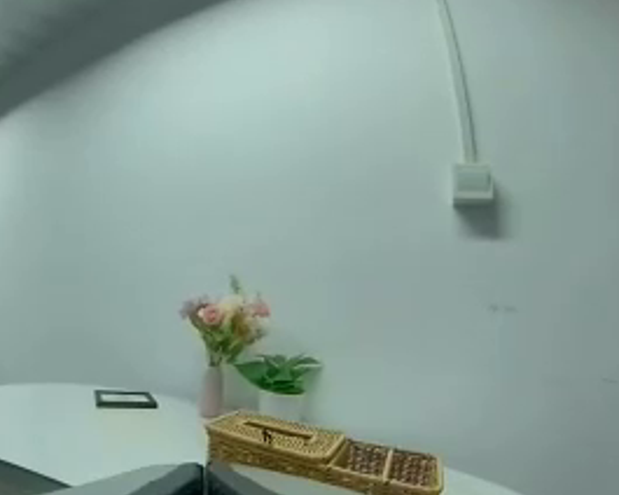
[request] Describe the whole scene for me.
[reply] A white, rounded surface stands against a pale wall, holding a woven basket box, a pink vase of flowers, a potted green plant and a flat rectangular item with a dark edge. A small white box is mounted higher up on the wall, with a pale strip running up from it. Dark gripper parts show at the bottom edge.
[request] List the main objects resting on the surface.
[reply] Flowers in a pink vase, a potted green plant, a woven basket box, a flat dark-edged rectangular item
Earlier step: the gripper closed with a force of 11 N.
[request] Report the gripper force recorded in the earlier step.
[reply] The recorded gripper force was 11 N.
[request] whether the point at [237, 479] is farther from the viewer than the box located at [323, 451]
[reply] No
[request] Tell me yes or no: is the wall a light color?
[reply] Yes, the wall is a light color.
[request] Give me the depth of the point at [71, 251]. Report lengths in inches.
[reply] 48.3 inches
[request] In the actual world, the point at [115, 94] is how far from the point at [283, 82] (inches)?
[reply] 32.0 inches
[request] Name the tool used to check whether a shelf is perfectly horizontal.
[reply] A spirit level
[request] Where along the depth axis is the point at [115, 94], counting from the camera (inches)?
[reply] 53.2 inches
